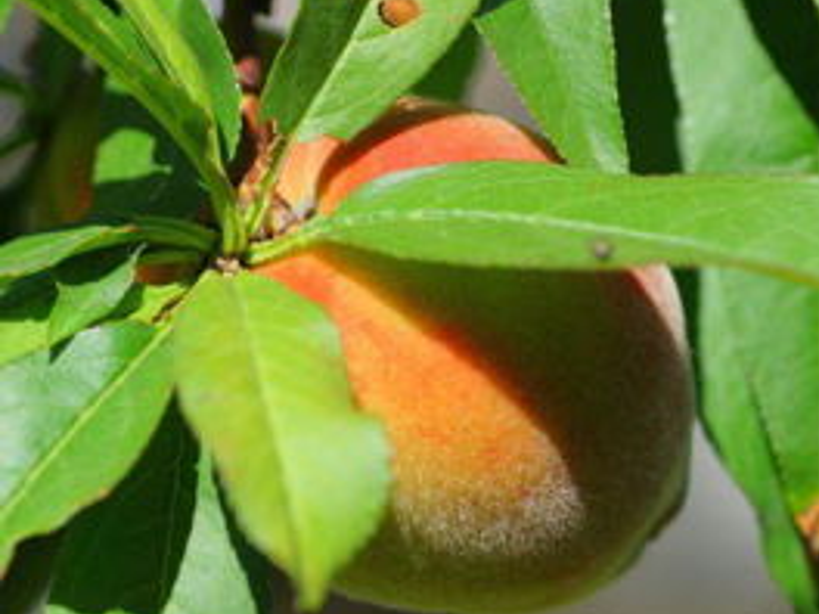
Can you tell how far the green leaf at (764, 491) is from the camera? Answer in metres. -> 0.420 metres
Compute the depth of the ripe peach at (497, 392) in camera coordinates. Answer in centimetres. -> 38.0 centimetres
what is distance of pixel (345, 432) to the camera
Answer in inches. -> 12.9 inches
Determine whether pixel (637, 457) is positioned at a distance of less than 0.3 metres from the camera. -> no
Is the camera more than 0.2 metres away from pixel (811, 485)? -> yes
